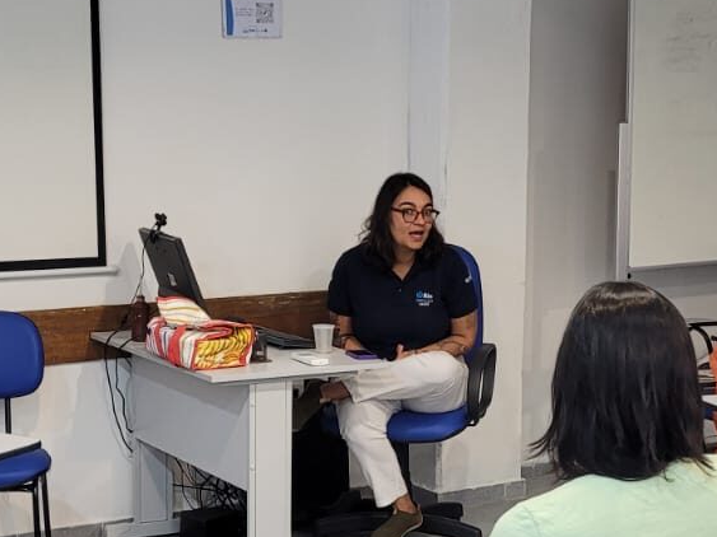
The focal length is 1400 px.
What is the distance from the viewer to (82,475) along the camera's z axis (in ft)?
15.2

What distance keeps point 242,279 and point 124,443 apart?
698 mm

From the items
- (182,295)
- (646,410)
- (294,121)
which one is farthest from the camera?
(294,121)

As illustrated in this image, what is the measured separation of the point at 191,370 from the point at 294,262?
107cm

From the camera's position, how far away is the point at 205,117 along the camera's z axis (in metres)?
4.74

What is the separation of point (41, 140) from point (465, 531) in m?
1.86

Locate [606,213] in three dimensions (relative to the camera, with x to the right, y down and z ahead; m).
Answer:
(1.01, -0.22, 5.73)

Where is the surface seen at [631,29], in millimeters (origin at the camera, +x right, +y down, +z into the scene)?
(1014, -886, 5294)

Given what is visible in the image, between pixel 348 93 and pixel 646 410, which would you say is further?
pixel 348 93

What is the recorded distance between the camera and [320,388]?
4624 mm

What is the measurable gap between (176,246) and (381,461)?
96cm

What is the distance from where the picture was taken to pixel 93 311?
461 cm

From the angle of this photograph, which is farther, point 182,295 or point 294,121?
point 294,121

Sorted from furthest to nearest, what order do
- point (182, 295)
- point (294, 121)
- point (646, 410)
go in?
point (294, 121)
point (182, 295)
point (646, 410)

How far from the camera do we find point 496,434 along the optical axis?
521 cm

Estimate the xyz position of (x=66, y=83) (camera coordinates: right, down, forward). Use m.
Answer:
(-0.94, -0.59, 4.49)

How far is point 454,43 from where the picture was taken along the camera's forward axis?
4.90 m

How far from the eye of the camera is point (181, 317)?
4.08 meters

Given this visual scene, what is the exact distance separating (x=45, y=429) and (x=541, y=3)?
249 cm

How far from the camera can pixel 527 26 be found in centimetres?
504

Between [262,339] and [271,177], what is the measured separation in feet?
2.46

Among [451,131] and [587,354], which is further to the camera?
[451,131]

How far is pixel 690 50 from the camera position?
546 cm
